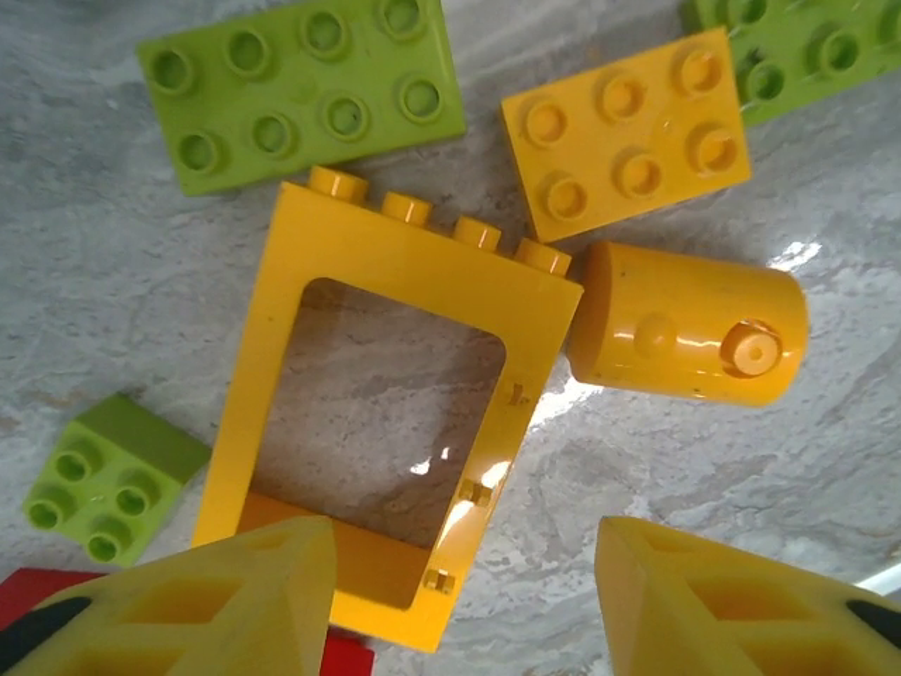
Q: Find the true width of the small lime green square brick at column 106, row 480. A rough figure will do. Say it as you would aloud.
A: thirty-two millimetres
Q: The red brick at column 28, row 583 is how far from the camera? A rough figure will do. Say it as you would aloud.
A: one hundred sixty-one millimetres
